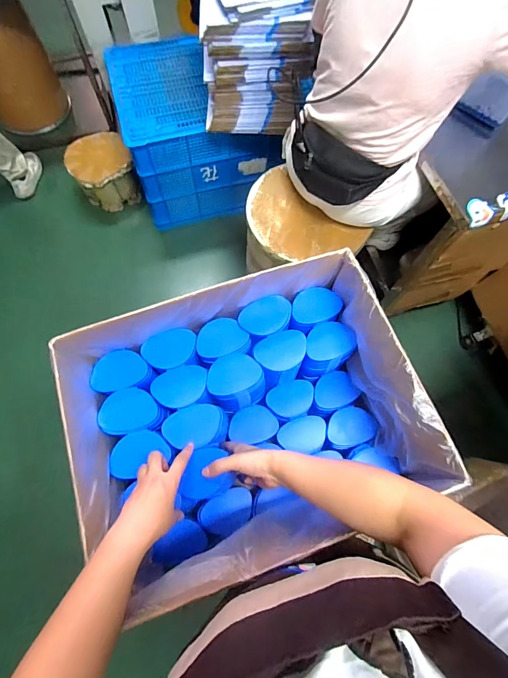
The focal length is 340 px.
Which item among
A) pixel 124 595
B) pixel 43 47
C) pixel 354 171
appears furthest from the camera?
pixel 43 47

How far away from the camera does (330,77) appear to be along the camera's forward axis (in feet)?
2.556

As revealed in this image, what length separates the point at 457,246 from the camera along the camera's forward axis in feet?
3.264

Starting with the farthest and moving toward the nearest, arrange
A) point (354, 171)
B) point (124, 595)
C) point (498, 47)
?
point (354, 171)
point (498, 47)
point (124, 595)

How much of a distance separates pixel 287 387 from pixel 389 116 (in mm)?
631

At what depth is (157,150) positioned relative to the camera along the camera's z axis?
1.312 meters

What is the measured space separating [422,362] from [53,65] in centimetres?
235.1

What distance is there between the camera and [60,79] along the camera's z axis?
5.800ft

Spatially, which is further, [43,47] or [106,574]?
[43,47]

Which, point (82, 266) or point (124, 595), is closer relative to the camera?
point (124, 595)

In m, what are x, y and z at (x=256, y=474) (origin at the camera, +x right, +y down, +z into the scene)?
(0.004, 0.197, 0.500)

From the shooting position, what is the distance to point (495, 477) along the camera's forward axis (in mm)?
991

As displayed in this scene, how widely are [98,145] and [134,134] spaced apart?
475 millimetres

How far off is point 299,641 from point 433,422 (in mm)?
326

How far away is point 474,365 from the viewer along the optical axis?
1514 mm

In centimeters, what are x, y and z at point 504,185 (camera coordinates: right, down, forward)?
(85.5, -52.4, 117.7)

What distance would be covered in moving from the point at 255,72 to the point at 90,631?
1323 mm

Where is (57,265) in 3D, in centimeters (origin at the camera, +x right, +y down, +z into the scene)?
(-104.6, -38.9, 183.1)

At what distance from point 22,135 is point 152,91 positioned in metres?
1.003

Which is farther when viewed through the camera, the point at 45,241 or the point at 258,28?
the point at 45,241

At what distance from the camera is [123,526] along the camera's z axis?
0.415 meters

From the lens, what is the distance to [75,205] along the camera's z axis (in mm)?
1737

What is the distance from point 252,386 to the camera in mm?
602
